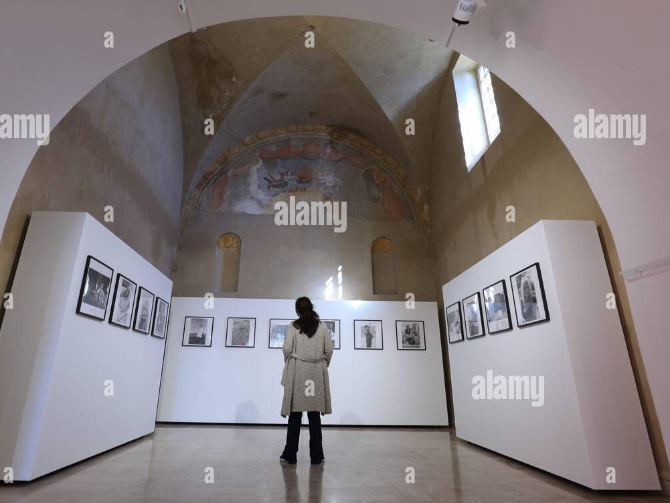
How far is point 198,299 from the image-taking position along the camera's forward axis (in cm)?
1121

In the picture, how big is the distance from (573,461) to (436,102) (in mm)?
10140

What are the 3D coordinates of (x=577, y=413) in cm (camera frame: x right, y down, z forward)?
(260, 175, 473)

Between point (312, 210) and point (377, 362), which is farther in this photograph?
point (312, 210)

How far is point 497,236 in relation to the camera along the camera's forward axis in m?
8.72

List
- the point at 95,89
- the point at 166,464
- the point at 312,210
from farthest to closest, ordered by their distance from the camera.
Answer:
the point at 312,210
the point at 95,89
the point at 166,464

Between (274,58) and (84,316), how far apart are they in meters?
8.86

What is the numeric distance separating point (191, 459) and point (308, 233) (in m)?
8.39

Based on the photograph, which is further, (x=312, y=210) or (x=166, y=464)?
(x=312, y=210)

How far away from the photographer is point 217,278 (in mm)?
12506

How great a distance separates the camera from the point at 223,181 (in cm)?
1335

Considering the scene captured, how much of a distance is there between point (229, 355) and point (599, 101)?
31.7 ft

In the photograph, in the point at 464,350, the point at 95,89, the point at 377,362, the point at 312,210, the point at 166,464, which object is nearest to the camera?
the point at 166,464

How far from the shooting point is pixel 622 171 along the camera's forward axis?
3.29 metres

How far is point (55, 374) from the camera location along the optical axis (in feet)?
14.7

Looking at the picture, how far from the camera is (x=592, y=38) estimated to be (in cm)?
300

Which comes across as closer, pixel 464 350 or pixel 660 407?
pixel 660 407

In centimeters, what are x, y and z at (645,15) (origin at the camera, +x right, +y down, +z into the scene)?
(186, -142, 263)

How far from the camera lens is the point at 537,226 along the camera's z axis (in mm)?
5540

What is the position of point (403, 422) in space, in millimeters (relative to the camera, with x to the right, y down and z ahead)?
(1665, 4260, 10656)

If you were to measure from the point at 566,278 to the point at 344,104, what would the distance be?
9.64 metres

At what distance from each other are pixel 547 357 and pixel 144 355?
21.5ft

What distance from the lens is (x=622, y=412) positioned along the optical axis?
188 inches
